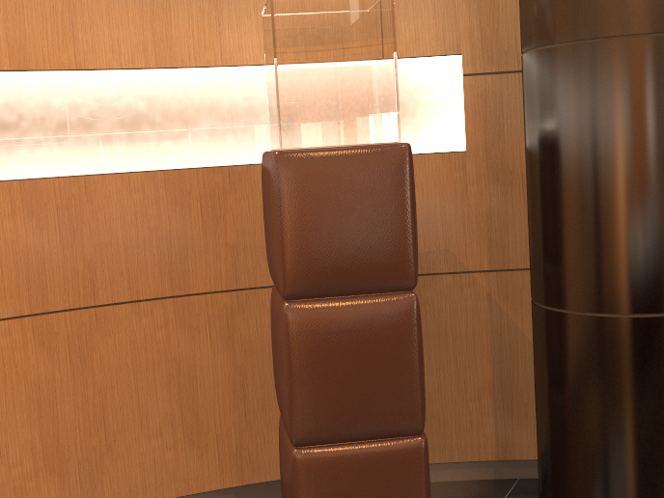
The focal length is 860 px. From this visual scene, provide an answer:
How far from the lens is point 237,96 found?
3.47 metres

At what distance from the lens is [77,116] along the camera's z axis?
3243mm

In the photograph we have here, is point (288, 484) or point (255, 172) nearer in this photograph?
point (288, 484)

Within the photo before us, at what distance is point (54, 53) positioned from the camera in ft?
10.4

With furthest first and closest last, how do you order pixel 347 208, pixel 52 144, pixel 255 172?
pixel 255 172
pixel 52 144
pixel 347 208

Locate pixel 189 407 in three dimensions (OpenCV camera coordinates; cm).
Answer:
(-59, 65, 352)

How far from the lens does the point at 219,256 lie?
11.5 feet

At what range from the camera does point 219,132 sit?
11.4ft

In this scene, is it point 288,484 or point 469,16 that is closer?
point 288,484

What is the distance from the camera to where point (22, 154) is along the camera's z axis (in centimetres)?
315

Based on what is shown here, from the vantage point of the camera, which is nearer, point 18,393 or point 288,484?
point 288,484

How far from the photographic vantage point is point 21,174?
3158 mm

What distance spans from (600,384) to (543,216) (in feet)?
1.81

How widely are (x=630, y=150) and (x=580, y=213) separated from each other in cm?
24

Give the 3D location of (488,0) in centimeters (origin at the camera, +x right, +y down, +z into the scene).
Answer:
(65, -103, 354)

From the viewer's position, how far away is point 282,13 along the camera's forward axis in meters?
2.70

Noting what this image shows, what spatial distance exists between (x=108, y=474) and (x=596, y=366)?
75.7 inches

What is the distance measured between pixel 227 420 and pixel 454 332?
1032 mm

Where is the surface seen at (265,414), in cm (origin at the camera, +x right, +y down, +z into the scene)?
(-28, 70, 363)

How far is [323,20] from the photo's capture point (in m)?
2.72

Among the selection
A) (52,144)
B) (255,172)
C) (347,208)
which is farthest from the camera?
(255,172)

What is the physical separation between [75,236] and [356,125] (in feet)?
4.05

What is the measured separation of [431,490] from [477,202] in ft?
4.12
